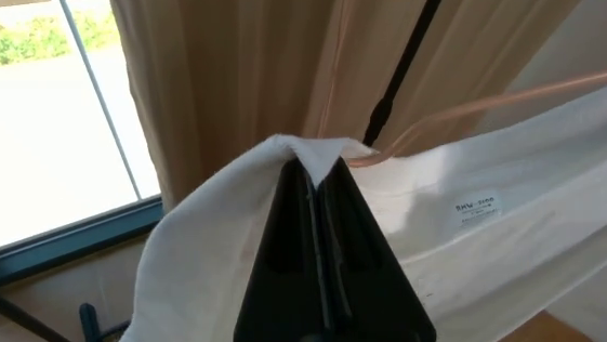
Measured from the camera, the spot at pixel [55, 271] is 119.4 cm away.
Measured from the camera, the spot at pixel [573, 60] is 117.6 cm away.
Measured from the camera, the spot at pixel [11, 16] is 67.9 cm away.
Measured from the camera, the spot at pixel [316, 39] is 73.0 cm away.
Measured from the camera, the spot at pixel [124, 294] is 118.3 cm away.
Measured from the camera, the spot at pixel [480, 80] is 103.6 cm away.
